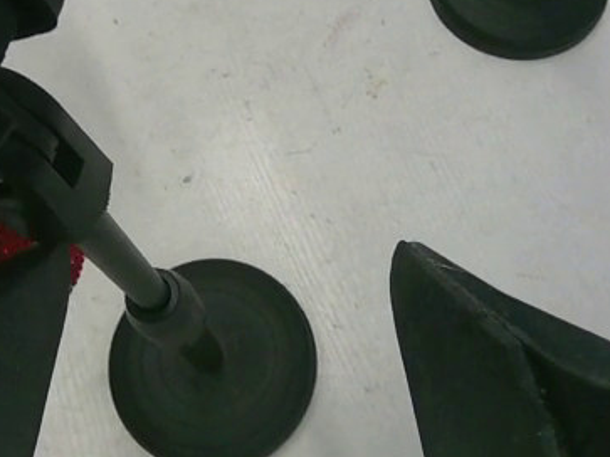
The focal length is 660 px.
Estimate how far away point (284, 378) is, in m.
0.337
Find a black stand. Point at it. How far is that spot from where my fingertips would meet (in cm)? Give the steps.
Where the fingertips would meet: at (228, 257), depth ~ 14.9 cm
Black stand: at (214, 348), depth ~ 32.9 cm
Ahead = object depth - fingertip depth = 32.9 - 14.9 = 18.0 cm
Right of the fingertips ~ -1.1 cm
Down from the fingertips ~ 6.8 cm
Straight-line distance = sqrt(ahead**2 + right**2 + down**2) = sqrt(18.0**2 + (-1.1)**2 + 6.8**2) = 19.3 cm
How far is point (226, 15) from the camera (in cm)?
43.1
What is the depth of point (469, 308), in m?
0.101
